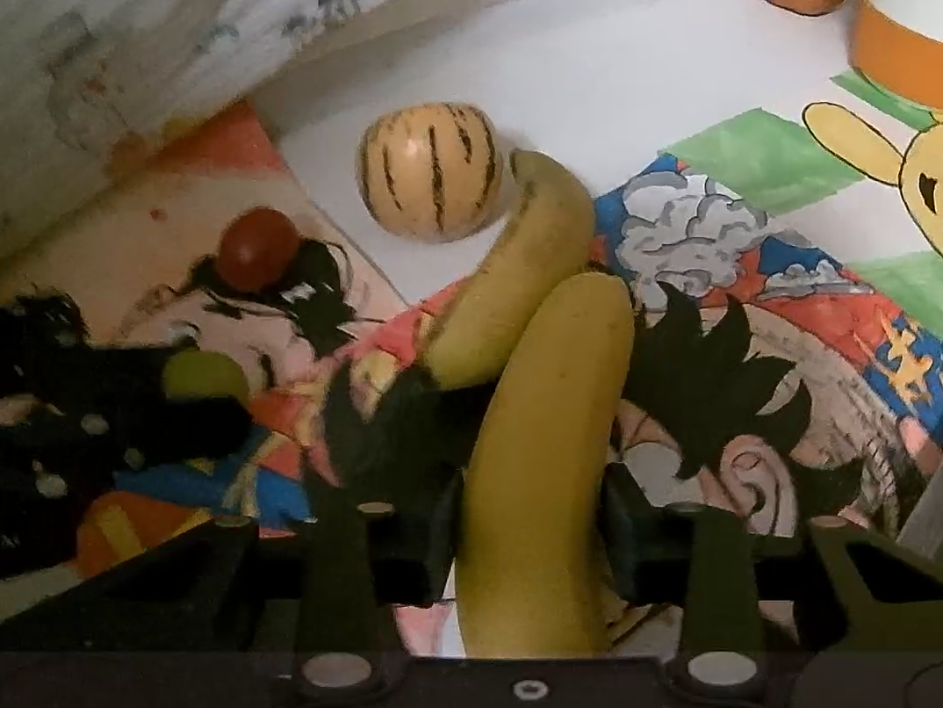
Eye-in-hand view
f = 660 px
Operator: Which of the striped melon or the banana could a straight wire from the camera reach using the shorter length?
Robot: the banana
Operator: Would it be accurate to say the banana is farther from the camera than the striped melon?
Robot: no
